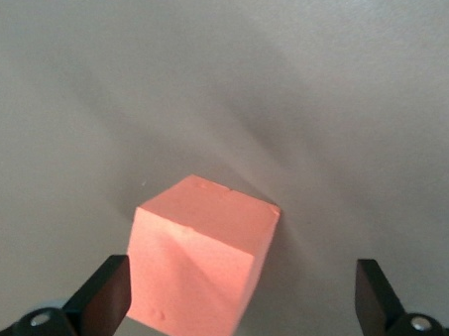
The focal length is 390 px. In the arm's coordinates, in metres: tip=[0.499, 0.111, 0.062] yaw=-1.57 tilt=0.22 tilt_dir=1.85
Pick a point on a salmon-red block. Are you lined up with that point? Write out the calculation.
Salmon-red block: pixel (200, 272)
Spot straight below the gripper: (249, 267)
Error right in the picture ~ -0.023 m
Error up in the picture ~ -0.004 m
Picture right, in the arm's axes = (cos(yaw), sin(yaw)) = (cos(-1.57), sin(-1.57)) = (0.001, -1.000)
Picture up, in the arm's axes = (-sin(yaw), cos(yaw)) = (1.000, 0.001)
Move = error right * picture right + error up * picture up = -0.023 * (0.001, -1.000) + (-0.004) * (1.000, 0.001) = (-0.004, 0.023) m
New position = tip + move = (0.499, 0.111) + (-0.004, 0.023) = (0.495, 0.134) m
Distance to move = sqrt((-0.004)**2 + 0.023**2) = 0.023 m
Lined up (within 0.02 m)? 0.023 >= 0.02, so no
